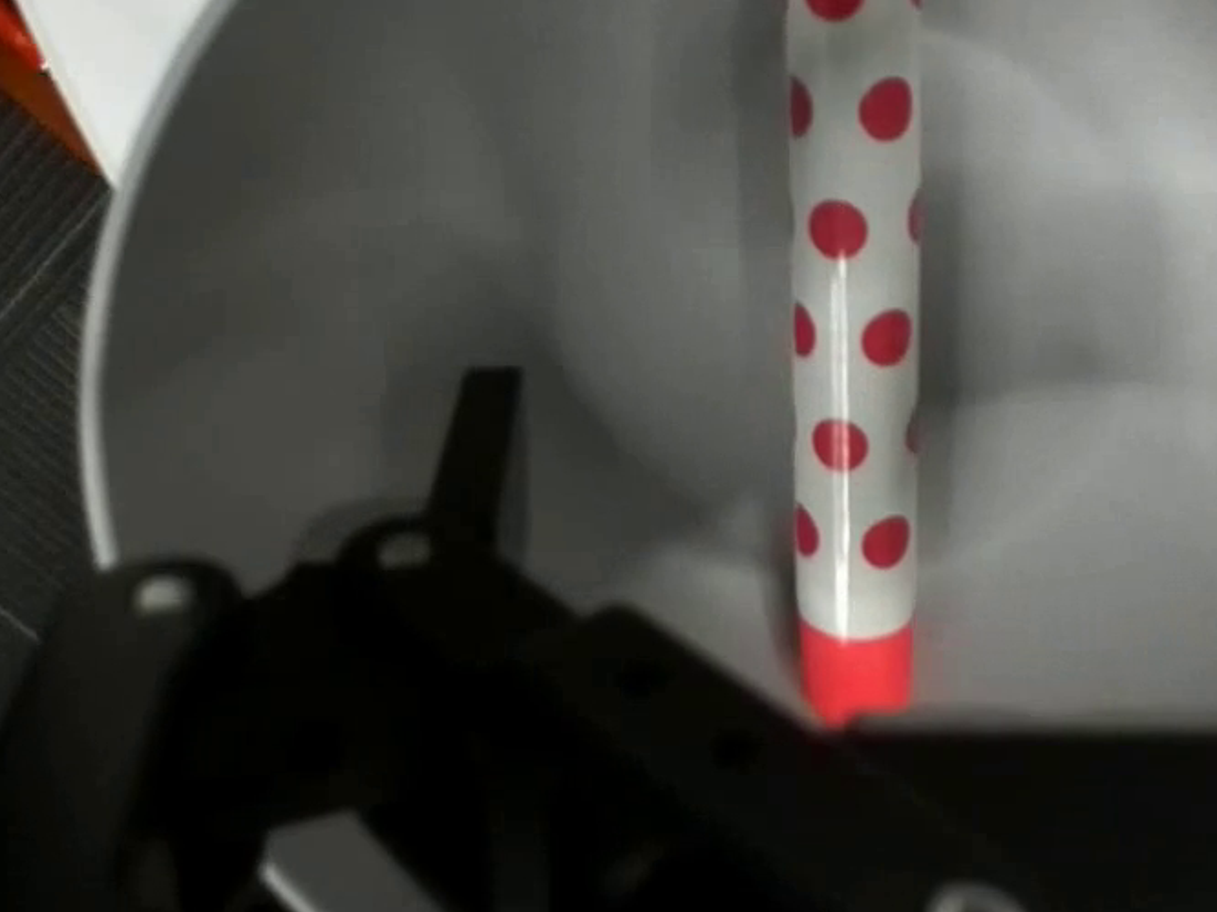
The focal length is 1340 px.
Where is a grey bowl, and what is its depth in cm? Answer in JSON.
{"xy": [309, 154], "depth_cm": 14.4}
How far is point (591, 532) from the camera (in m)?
0.200
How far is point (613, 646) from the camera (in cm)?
9.4
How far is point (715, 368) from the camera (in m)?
0.208
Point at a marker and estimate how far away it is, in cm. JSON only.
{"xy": [852, 284], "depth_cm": 18.1}
